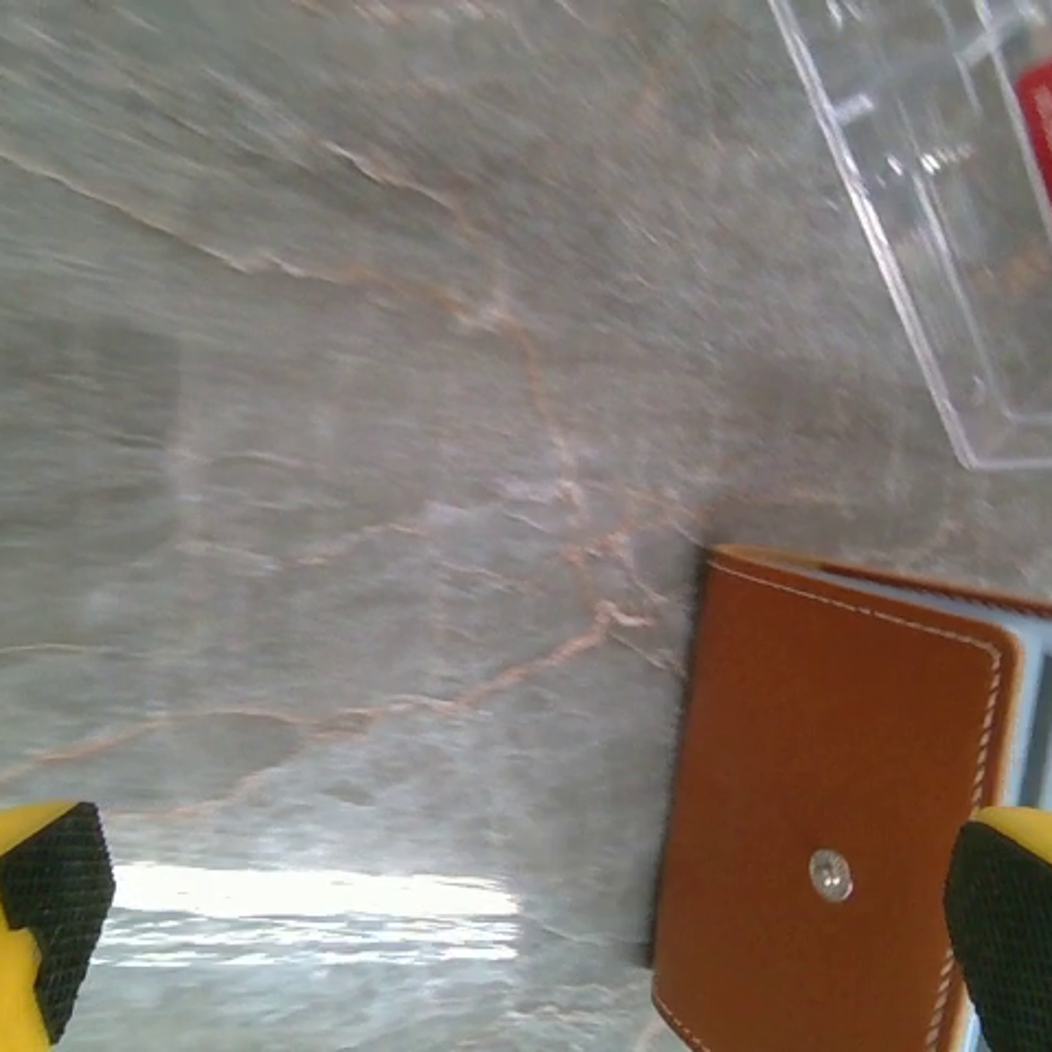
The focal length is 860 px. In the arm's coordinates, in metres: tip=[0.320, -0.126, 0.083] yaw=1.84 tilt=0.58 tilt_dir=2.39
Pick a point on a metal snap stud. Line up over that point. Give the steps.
Metal snap stud: pixel (831, 877)
Spot straight below the gripper: (334, 665)
Gap right in the image ≈ 0.075 m
Gap up in the image ≈ -0.039 m
Image right, in the arm's axes = (cos(yaw), sin(yaw)) = (cos(1.84), sin(1.84)) = (-0.266, 0.964)
Image up, in the arm's axes = (-sin(yaw), cos(yaw)) = (-0.964, -0.266)
Move = gap right * image right + gap up * image up = 0.075 * (-0.266, 0.964) + (-0.039) * (-0.964, -0.266) = (0.018, 0.083) m
New position = tip + move = (0.320, -0.126) + (0.018, 0.083) = (0.338, -0.043) m
Distance to move = sqrt(0.018^2 + 0.083^2) = 0.085 m
Lined up to begin with (within 0.02 m)? 0.085 >= 0.02, so no
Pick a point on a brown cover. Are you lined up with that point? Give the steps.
Brown cover: pixel (851, 713)
Spot straight below the gripper: (334, 665)
Gap right in the image ≈ 0.079 m
Gap up in the image ≈ -0.009 m
Image right, in the arm's axes = (cos(yaw), sin(yaw)) = (cos(1.84), sin(1.84)) = (-0.266, 0.964)
Image up, in the arm's axes = (-sin(yaw), cos(yaw)) = (-0.964, -0.266)
Move = gap right * image right + gap up * image up = 0.079 * (-0.266, 0.964) + (-0.009) * (-0.964, -0.266) = (-0.012, 0.079) m
New position = tip + move = (0.320, -0.126) + (-0.012, 0.079) = (0.308, -0.047) m
Distance to move = sqrt((-0.012)^2 + 0.079^2) = 0.080 m
Lined up (within 0.02 m)? 0.080 >= 0.02, so no
